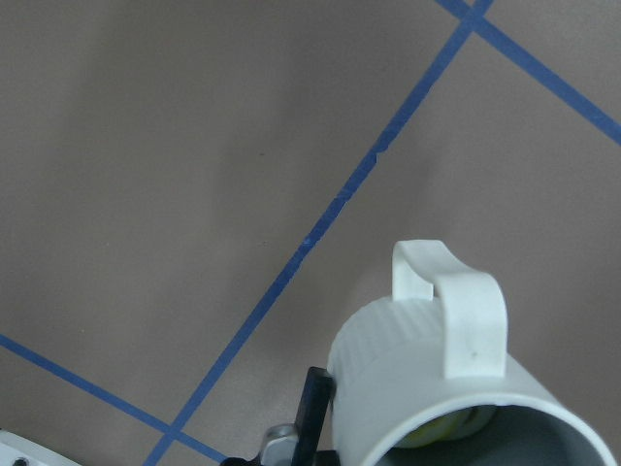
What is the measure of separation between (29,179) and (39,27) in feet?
0.337

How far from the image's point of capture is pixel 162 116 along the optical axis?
0.308 meters

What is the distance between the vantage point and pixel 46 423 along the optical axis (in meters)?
0.387

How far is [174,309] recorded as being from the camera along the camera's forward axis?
35.2 cm

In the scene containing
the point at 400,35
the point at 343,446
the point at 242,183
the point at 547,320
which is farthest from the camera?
the point at 547,320

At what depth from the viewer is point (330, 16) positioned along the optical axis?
0.288 metres

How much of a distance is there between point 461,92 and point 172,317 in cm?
26.8

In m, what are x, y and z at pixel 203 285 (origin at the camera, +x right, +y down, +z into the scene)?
(-0.082, 0.038, 0.346)

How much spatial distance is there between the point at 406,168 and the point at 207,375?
0.227 meters

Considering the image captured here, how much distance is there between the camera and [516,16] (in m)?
0.286

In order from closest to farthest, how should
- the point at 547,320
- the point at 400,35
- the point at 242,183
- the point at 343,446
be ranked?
1. the point at 343,446
2. the point at 400,35
3. the point at 242,183
4. the point at 547,320

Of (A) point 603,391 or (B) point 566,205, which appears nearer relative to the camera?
(B) point 566,205

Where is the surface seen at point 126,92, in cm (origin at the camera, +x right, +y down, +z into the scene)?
(-12.4, -9.6, 30.4)

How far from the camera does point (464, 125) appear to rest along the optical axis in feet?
1.006

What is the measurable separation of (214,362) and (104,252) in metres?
0.122

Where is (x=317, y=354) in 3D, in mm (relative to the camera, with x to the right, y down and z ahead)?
(5, 95, 362)

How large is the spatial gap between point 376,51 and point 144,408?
13.15 inches

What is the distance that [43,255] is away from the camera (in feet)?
1.116

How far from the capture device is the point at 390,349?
0.158 metres

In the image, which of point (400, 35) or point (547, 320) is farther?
point (547, 320)

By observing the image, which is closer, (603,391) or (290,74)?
(290,74)

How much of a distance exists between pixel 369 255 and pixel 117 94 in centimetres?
20.8

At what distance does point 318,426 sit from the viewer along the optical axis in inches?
7.26
